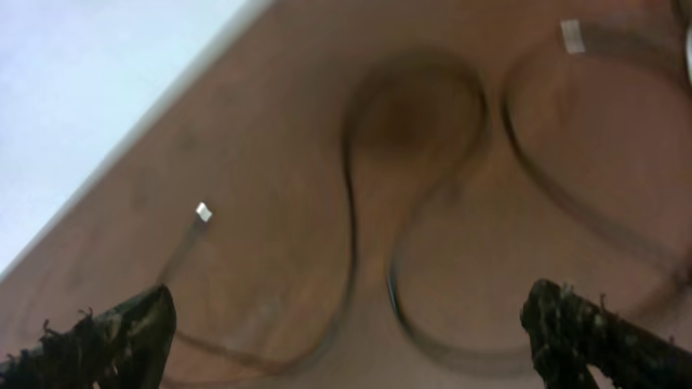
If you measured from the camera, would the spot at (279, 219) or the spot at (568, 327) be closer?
spot at (568, 327)

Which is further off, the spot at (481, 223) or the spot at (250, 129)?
spot at (250, 129)

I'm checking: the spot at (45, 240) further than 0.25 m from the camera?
yes

